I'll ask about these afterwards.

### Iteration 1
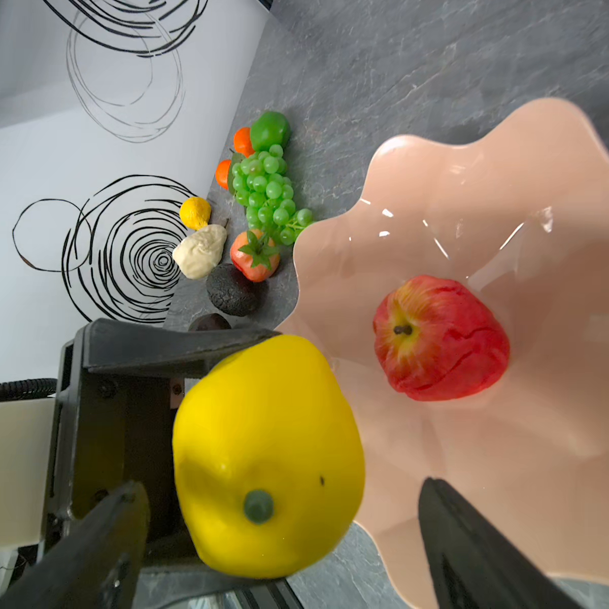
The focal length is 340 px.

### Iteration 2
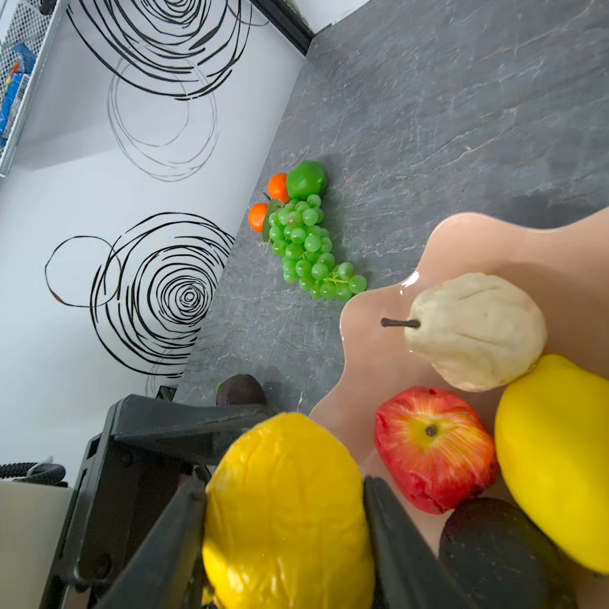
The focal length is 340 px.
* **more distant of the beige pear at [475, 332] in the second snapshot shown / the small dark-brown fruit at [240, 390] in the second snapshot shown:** The small dark-brown fruit
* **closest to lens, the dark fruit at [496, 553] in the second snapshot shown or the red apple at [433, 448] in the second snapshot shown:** The dark fruit
